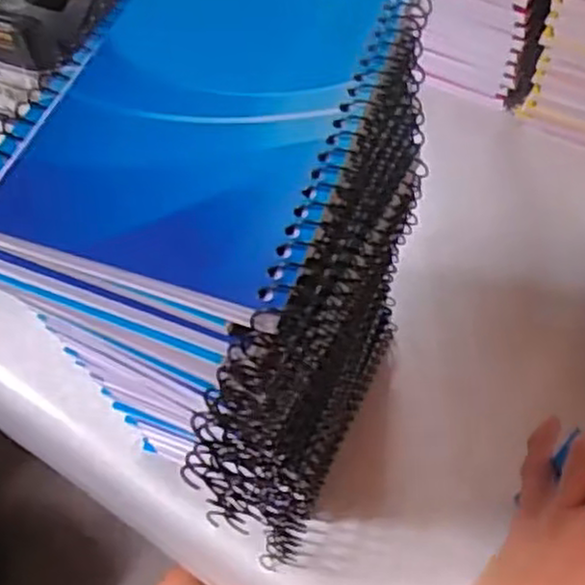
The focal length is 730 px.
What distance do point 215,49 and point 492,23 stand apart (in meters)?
0.32

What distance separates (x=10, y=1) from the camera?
0.48 m

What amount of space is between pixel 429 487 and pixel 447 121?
25.9cm

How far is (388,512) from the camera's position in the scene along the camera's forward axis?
14.99 inches

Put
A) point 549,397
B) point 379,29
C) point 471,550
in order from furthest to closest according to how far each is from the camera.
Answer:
point 549,397 > point 471,550 > point 379,29

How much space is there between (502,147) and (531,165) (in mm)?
23

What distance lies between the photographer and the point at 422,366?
0.42m

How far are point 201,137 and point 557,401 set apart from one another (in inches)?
11.35

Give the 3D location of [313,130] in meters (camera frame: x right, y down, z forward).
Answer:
(0.006, -0.045, 0.201)

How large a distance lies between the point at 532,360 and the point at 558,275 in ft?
0.21

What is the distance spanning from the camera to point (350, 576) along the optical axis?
0.36 meters

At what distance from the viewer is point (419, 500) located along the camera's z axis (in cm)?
38.3

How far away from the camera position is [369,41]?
0.22m

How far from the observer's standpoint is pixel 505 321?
0.44 meters

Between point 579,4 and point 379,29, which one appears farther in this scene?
point 579,4

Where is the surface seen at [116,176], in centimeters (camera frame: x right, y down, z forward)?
(-4.6, -3.1, 19.4)

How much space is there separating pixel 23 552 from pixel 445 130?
0.86m

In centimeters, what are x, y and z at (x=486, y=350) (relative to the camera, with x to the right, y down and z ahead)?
(11.4, 3.4, 42.8)

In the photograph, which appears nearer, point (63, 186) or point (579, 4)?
point (63, 186)

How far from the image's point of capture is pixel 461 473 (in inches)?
15.24

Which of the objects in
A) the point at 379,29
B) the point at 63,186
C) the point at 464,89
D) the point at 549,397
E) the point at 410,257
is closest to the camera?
the point at 63,186

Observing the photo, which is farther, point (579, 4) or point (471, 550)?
point (579, 4)

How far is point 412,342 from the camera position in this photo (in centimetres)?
43.0
